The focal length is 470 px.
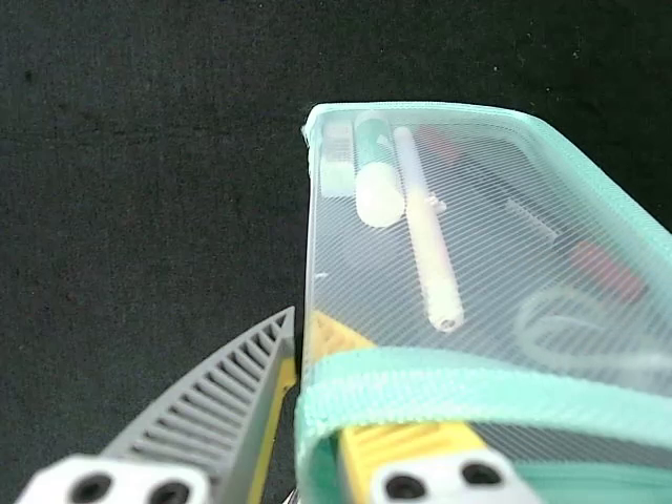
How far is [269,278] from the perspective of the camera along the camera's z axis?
28.3 centimetres

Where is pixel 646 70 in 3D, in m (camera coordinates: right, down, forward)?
(0.172, -0.096, 0.261)

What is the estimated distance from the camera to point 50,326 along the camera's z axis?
11.71 inches

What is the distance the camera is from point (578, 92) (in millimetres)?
265

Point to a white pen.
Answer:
(425, 247)

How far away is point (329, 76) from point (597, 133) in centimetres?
15.4

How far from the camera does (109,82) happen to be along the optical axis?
0.29 meters

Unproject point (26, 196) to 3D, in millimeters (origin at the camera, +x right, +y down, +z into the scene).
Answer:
(-193, -31, 299)

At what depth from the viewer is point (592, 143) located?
26.4cm

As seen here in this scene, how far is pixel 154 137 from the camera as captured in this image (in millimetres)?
290

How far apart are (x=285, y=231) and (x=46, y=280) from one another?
15.4 centimetres

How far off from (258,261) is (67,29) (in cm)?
19.0

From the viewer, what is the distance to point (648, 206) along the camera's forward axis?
261 millimetres

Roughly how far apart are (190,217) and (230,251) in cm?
3.2

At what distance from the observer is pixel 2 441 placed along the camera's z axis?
0.30m
